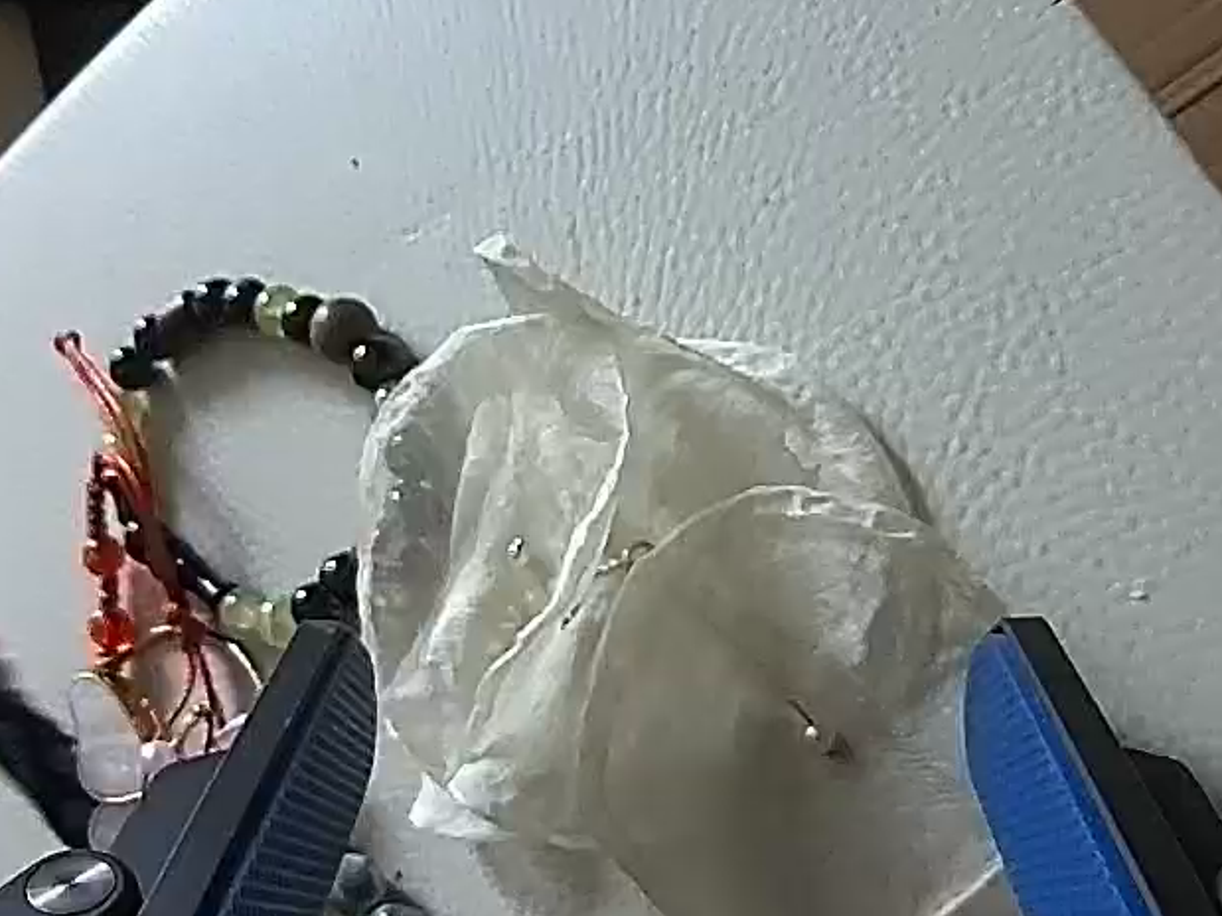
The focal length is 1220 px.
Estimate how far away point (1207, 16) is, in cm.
56.4
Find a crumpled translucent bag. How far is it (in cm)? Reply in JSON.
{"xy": [642, 522], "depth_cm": 13.0}
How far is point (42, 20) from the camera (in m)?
0.828
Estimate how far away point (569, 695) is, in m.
0.134
